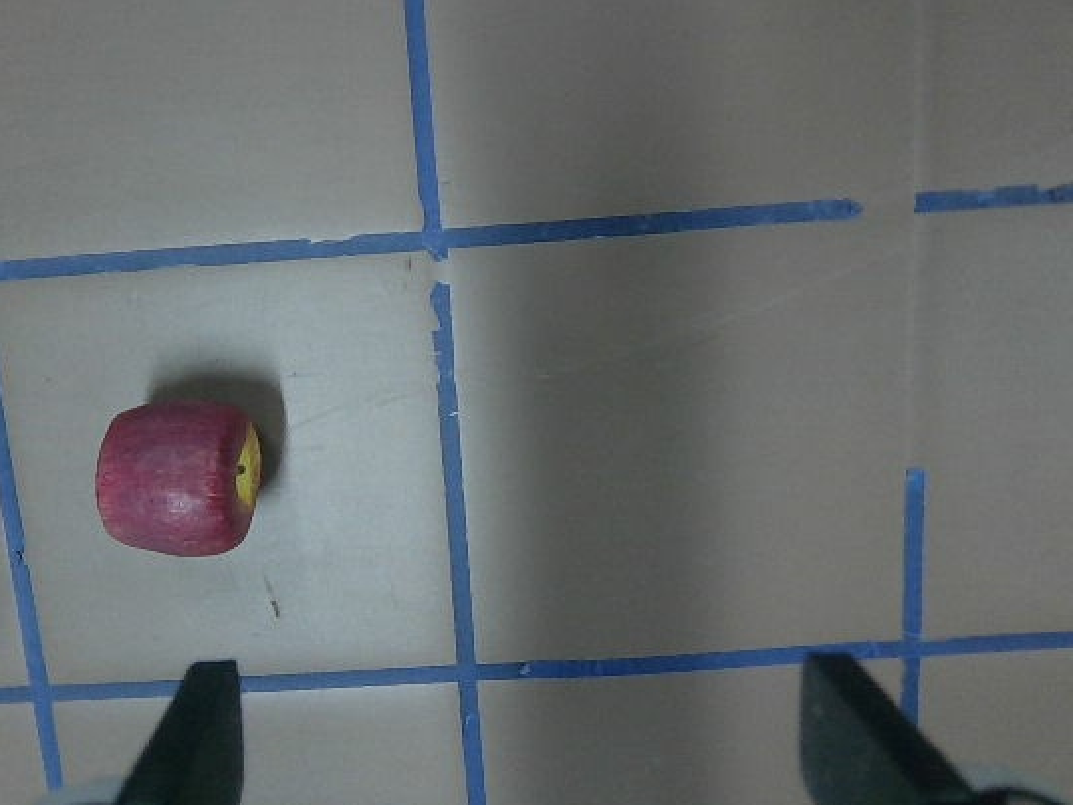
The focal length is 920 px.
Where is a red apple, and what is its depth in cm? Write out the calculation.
Location: (181, 462)
Edge pixels: (98, 479), (258, 479)
Apparent size = 258 - 98 = 160 px
Real size ≈ 7.4 cm
Depth = focal length · real size / apparent size = 920 · 7.4 / 160 = 42.5 cm
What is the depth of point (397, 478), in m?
0.488
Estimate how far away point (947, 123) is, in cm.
44.2
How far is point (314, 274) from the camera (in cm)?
46.8
